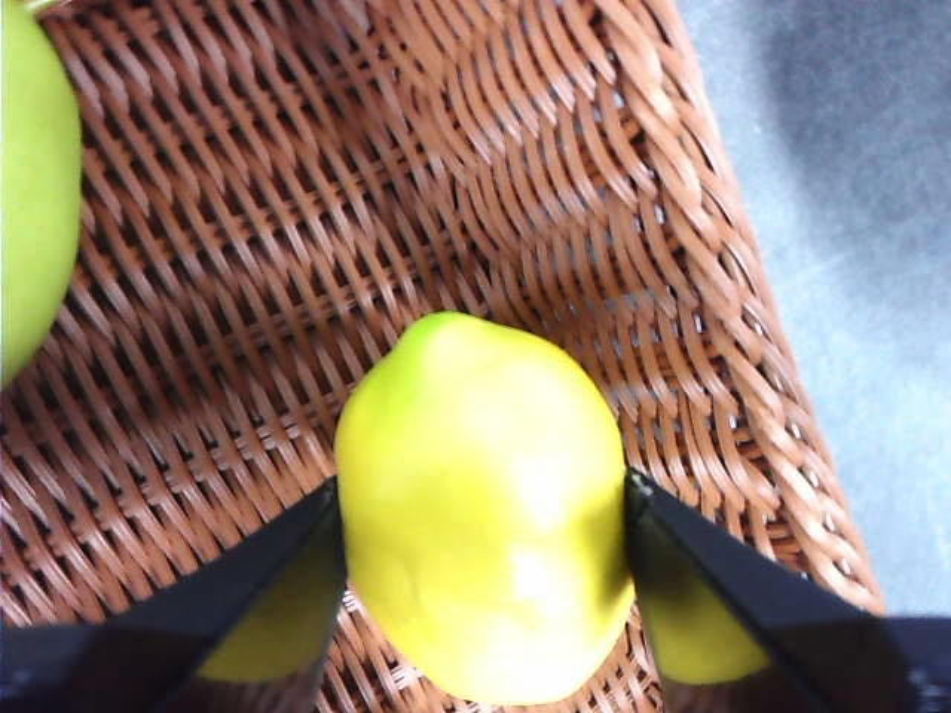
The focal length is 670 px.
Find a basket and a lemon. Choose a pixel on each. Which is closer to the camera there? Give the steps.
Basket: pixel (318, 174), depth: about 15.5 cm
Lemon: pixel (480, 453), depth: about 10.6 cm
Depths: 10.6 < 15.5
Closer: lemon
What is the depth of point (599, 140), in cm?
12.8
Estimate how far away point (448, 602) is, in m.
0.106
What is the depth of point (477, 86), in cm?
14.4
